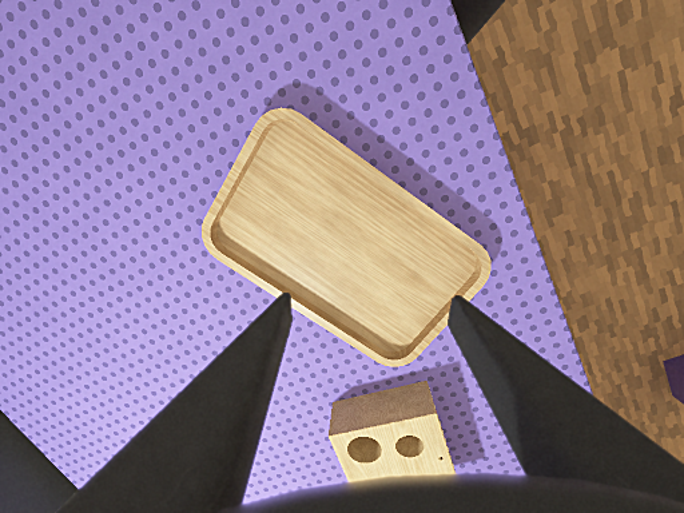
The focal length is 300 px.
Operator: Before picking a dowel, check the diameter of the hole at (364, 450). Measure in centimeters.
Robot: 3.8 cm
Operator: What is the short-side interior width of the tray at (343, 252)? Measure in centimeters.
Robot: 14.4 cm
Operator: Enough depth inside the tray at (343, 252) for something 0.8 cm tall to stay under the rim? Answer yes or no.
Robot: yes
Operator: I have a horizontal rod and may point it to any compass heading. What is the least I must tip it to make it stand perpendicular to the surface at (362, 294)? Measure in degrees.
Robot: 90°
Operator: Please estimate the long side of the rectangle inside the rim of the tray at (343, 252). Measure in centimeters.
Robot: 24.2 cm
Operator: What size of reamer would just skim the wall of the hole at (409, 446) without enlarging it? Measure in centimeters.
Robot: 3.1 cm
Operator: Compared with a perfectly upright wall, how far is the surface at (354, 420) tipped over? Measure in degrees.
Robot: 0°
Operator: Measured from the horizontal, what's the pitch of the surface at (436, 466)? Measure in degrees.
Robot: 0°
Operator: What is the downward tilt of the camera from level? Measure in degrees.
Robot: 73°
